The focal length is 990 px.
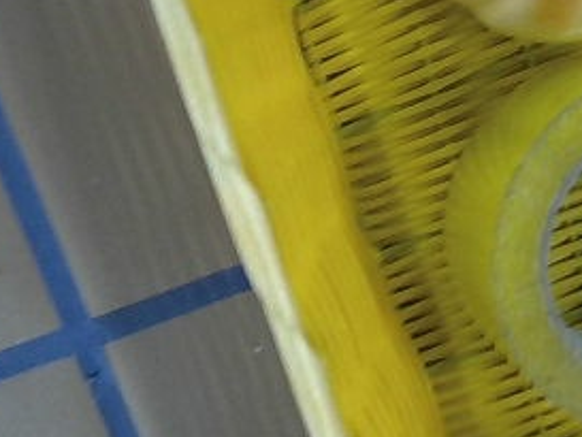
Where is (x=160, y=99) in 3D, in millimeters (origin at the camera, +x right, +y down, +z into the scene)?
(-43, -39, 326)

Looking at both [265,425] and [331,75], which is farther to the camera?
[265,425]

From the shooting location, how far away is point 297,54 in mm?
318

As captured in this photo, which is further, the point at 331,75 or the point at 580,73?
the point at 331,75

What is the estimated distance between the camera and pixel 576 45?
1.085 feet

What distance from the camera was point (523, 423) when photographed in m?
0.35

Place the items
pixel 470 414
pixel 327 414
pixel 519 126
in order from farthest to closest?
pixel 470 414 > pixel 519 126 > pixel 327 414

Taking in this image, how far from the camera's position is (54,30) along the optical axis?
1.045 feet

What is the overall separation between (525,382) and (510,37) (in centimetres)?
11.9

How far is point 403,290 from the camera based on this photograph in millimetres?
341

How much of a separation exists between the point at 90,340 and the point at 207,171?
0.07m

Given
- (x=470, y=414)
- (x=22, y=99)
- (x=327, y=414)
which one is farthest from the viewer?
(x=470, y=414)

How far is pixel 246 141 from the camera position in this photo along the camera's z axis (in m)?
0.27

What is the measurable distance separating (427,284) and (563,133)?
81 mm

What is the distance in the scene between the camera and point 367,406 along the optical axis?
294 millimetres

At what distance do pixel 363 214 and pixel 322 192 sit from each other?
0.03 metres

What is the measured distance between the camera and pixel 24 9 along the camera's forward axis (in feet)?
1.04

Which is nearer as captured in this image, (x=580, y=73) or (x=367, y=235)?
(x=580, y=73)

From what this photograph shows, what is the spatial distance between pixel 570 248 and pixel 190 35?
163 mm

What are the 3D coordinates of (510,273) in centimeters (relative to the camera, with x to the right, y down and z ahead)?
(6.3, 1.6, 28.5)

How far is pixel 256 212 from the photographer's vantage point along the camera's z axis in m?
0.27

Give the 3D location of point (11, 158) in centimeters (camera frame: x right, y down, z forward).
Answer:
(-9.2, -2.0, 32.5)

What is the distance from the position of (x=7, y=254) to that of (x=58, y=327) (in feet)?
0.10
